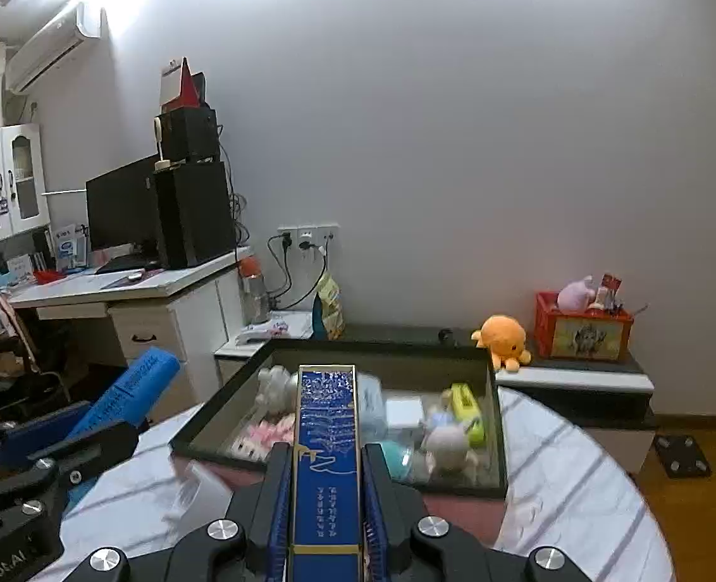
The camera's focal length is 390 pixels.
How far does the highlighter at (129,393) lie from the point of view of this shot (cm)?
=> ~14.5 centimeters.
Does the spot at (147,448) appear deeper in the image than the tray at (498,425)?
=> Yep.
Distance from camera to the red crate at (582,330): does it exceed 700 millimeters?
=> Yep.
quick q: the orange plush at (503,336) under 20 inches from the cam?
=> Nope.
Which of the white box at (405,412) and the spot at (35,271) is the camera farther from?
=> The spot at (35,271).
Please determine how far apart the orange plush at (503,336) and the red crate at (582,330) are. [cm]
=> ~28.3 centimeters.
